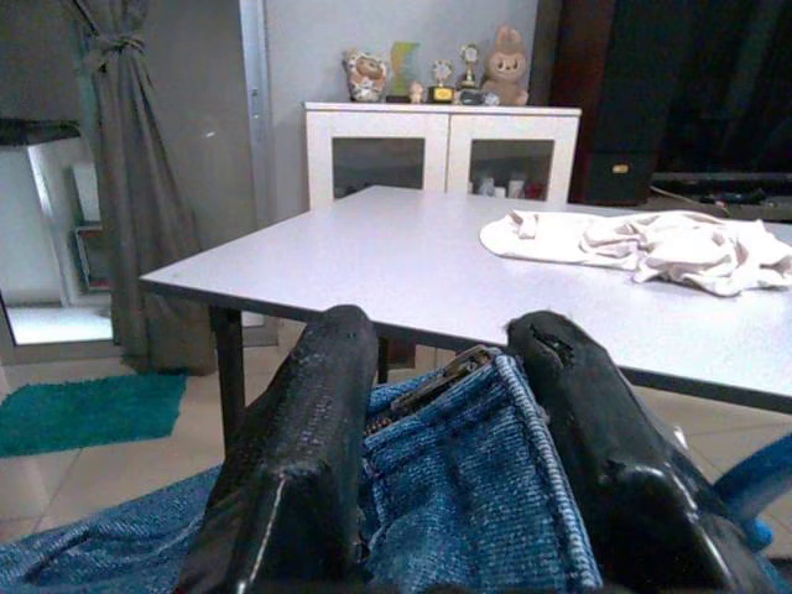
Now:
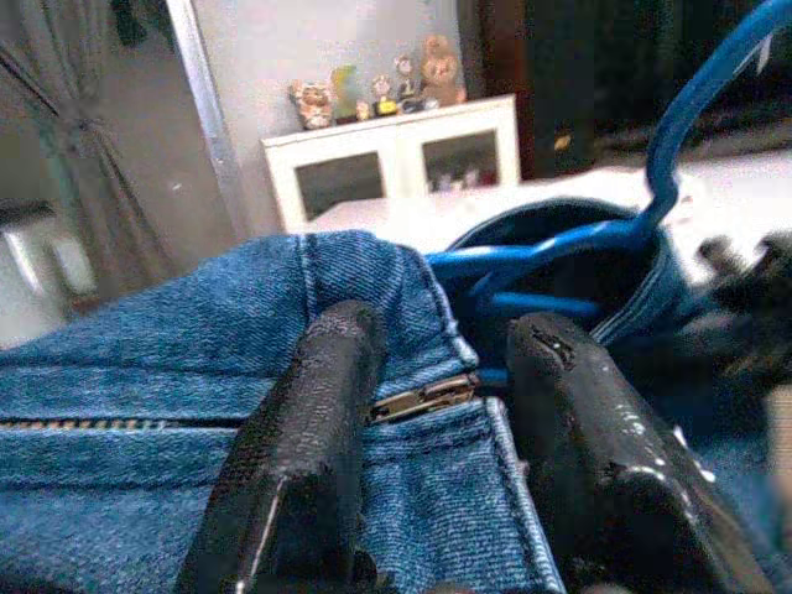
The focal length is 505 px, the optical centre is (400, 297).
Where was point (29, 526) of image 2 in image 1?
out of view
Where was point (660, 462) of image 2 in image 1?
on the gripper
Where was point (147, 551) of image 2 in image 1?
out of view
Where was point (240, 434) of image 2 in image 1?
on the gripper
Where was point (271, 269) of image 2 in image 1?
out of view
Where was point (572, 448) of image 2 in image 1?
on the gripper
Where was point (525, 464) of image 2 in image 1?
on the gripper
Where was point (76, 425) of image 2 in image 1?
out of view
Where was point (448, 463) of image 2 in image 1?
moved
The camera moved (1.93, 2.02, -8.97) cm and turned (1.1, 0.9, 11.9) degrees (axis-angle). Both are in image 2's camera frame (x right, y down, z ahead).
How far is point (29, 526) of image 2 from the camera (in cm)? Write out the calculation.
In image 1: out of view, so can't triangulate
Estimated depth ≈ 8.2 cm
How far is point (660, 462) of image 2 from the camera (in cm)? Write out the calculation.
In image 1: it moves with the camera, so can't triangulate
Estimated depth ≈ 5.7 cm
